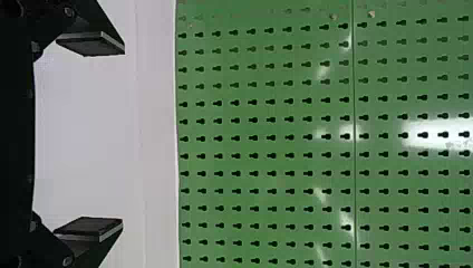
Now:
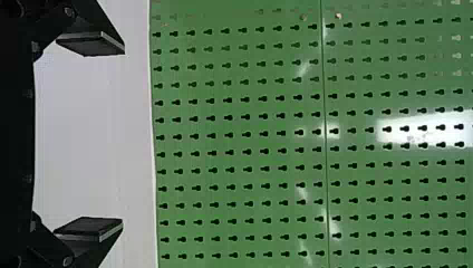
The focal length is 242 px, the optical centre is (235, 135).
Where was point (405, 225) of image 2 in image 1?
[442, 238]
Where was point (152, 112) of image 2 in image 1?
[176, 113]
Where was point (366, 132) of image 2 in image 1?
[399, 137]
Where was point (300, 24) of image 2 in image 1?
[330, 23]
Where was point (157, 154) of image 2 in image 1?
[181, 155]
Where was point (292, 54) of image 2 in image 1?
[321, 54]
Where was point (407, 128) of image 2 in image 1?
[446, 134]
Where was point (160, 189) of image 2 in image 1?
[182, 190]
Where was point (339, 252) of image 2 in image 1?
[367, 264]
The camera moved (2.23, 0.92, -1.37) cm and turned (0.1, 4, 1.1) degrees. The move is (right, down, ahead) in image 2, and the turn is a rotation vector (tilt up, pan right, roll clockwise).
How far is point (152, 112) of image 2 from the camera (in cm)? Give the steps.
Same point in image 1: (176, 113)
Lens distortion: small
With the camera's turn undone = (176, 113) rotated by (-0.1, -4, -1.1) degrees = (157, 114)
Shift in x = 157 - 152 = 5 px, too small to triangulate
Depth by eye: about 72.2 cm
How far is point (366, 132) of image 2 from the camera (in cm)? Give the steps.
Same point in image 1: (399, 137)
Lens distortion: small
With the camera's turn undone = (399, 137) rotated by (-0.1, -4, -1.1) degrees = (375, 134)
Shift in x = 375 - 366 = 9 px, too small to triangulate
Depth by eye: about 70.0 cm
